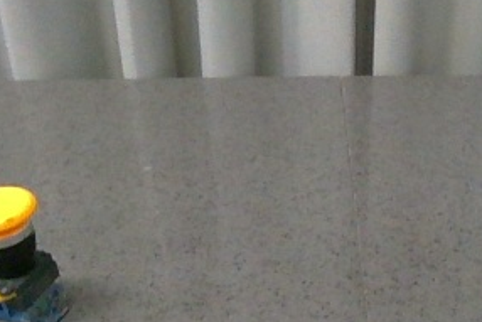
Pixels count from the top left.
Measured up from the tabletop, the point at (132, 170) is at 0 millimeters.
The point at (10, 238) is 65 millimeters above the tabletop.
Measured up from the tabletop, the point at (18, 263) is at 48 millimeters.
